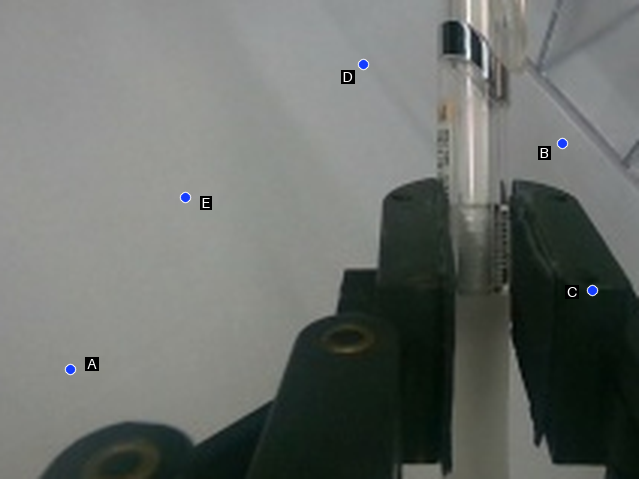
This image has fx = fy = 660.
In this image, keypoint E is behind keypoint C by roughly 5.1 in.
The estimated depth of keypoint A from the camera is 7.4 in.
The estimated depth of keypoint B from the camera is 7.6 in.
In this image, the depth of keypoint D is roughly 8.3 in.
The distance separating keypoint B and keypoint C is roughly 5.3 in.
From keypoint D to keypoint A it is 4.8 in.
